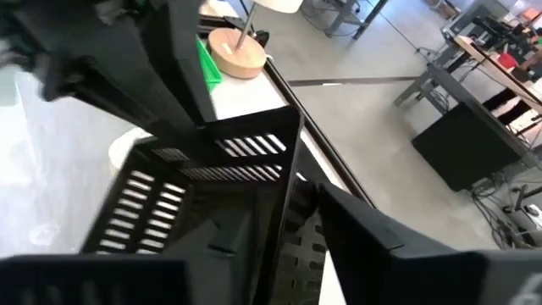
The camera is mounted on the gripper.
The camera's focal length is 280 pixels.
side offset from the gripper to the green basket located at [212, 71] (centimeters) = left: 11.7
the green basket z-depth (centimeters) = 50.4
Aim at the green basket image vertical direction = up
